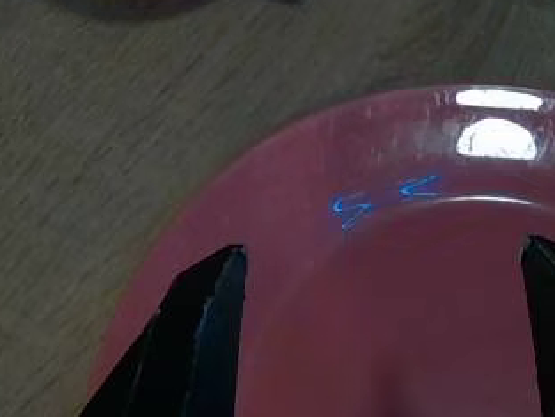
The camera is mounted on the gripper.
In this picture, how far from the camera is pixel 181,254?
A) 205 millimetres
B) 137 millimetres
A
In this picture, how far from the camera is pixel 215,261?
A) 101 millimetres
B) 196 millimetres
A
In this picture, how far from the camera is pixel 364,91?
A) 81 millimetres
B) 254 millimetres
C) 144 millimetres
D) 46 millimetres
B
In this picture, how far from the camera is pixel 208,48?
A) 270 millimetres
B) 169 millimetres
A
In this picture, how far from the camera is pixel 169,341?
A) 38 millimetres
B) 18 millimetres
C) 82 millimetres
C
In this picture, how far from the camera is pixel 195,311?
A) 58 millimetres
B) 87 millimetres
B
